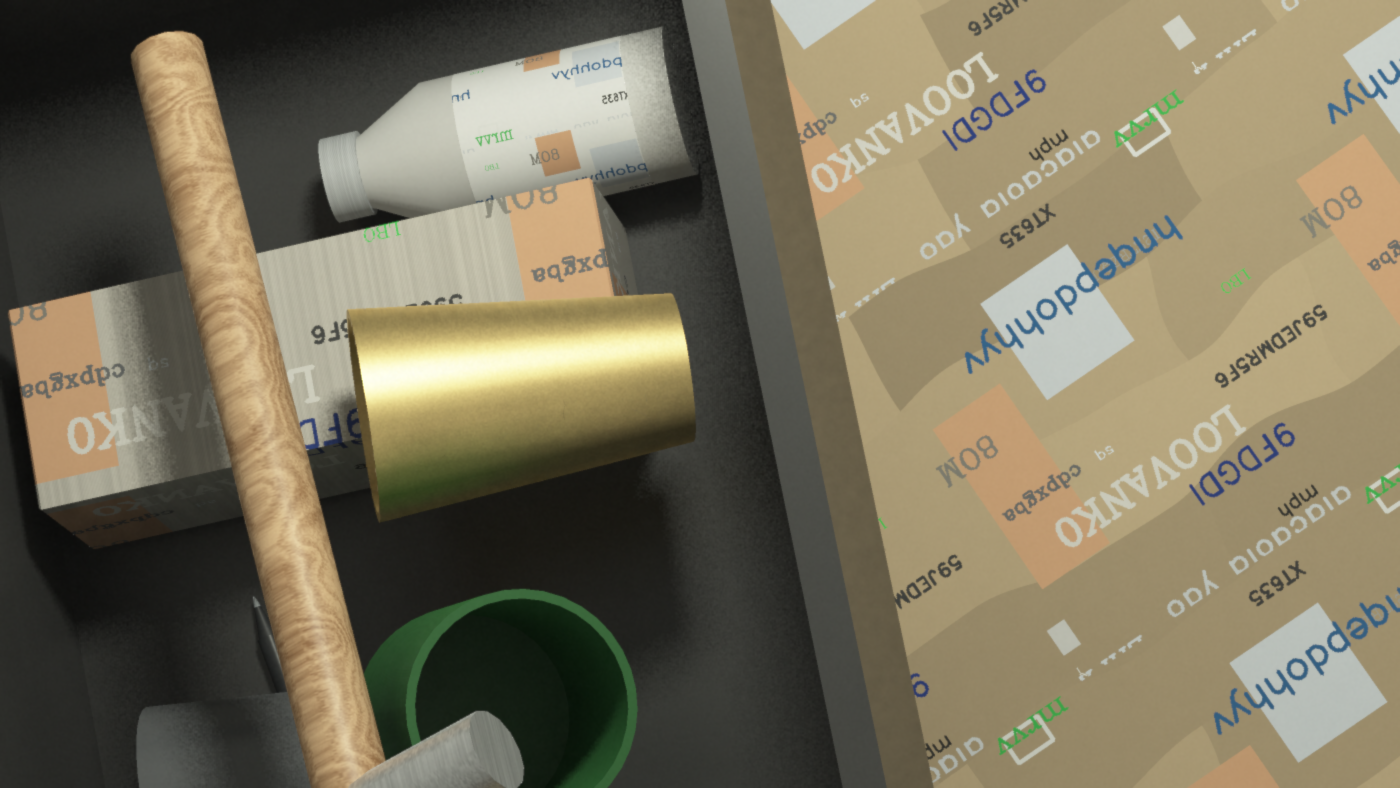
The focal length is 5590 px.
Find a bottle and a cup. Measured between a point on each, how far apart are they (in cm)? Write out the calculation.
Bottle: pixel (521, 131), depth ≈ 193.1 cm
Cup: pixel (513, 393), depth ≈ 182.9 cm
Difference across the image ≈ 9.0 cm
Depth difference = 193.1 − 182.9 = 10.2 cm
Straight-line distance = √(difference across the image² + depth difference²) = √(9.0² + 10.2²) = 13.6 cm
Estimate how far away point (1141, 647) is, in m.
1.927
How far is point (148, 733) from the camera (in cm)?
189.9
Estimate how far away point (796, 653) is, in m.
1.941
